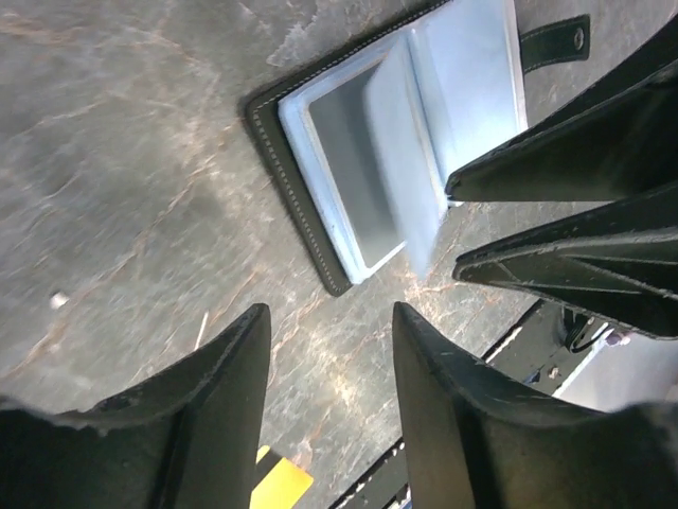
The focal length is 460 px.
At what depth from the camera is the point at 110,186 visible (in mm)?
159

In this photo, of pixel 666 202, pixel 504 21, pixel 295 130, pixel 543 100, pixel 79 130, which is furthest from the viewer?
pixel 543 100

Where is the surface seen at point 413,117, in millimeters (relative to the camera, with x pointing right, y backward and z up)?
(35, -216, 65)

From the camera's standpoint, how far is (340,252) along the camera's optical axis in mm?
215

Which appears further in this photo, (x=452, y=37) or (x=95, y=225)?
(x=452, y=37)

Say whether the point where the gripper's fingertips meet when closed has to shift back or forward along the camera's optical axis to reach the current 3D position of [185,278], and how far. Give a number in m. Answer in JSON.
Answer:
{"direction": "forward", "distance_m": 0.036}

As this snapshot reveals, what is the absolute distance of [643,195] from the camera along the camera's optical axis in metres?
0.13

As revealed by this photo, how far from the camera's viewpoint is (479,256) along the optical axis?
0.16 m

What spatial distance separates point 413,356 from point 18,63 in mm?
141

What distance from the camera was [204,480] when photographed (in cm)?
7.3

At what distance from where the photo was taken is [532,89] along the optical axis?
0.27m

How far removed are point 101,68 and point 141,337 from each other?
0.328 feet

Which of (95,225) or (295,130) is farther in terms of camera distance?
(295,130)

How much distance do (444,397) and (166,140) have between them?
13.5 cm

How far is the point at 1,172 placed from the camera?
13.9 cm

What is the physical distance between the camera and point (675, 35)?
0.466 ft

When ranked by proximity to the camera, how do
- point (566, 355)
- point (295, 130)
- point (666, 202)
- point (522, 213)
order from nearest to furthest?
point (666, 202) < point (295, 130) < point (522, 213) < point (566, 355)

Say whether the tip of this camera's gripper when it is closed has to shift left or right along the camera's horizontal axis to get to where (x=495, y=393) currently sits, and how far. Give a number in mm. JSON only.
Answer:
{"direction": "right", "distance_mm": 30}

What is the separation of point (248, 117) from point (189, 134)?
24mm

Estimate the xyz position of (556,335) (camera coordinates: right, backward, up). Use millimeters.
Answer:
(186, -391, -69)

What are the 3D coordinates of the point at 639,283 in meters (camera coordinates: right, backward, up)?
(0.098, -0.149, -0.009)

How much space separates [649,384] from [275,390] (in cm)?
57.5

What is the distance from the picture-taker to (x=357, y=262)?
222 mm

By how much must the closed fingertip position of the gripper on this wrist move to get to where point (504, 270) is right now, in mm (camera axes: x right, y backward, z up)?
(61, -12, 13)

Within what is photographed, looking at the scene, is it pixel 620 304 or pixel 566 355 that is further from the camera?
pixel 566 355

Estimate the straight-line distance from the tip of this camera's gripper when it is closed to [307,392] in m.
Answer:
0.11

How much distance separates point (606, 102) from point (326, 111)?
10.1 centimetres
